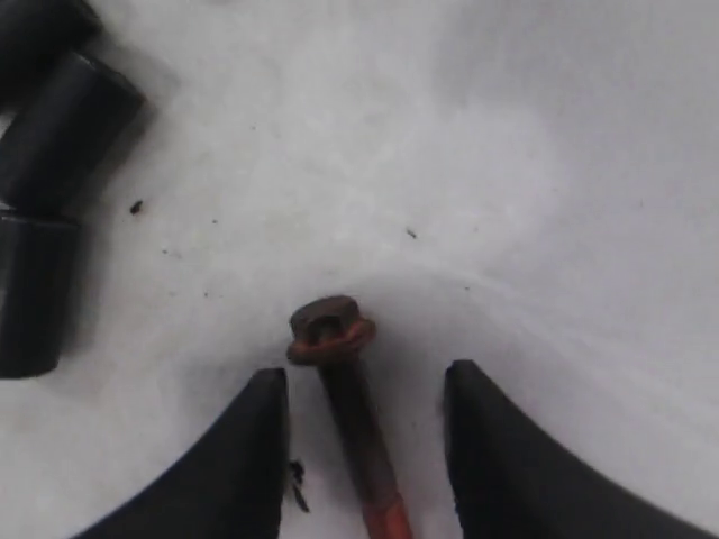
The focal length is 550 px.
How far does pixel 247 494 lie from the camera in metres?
0.084

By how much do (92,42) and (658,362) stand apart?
0.496ft

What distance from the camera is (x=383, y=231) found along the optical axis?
0.130m

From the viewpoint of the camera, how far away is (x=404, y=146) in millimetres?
127

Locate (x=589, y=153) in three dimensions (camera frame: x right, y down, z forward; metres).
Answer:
(0.051, -0.021, 0.127)

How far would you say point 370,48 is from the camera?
12.4 centimetres

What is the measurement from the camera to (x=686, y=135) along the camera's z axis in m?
0.126

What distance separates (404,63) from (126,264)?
0.260ft

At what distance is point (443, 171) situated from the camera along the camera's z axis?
128mm

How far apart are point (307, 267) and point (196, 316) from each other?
0.095ft

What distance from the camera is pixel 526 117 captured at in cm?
12.6

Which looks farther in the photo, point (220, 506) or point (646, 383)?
point (646, 383)

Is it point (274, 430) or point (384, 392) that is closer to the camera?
point (274, 430)

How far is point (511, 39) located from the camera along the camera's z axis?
12.4 cm

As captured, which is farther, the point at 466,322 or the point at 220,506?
the point at 466,322

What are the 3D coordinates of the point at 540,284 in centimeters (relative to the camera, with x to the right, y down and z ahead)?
(4.2, 0.9, 13.1)

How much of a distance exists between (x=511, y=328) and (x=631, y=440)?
41 millimetres
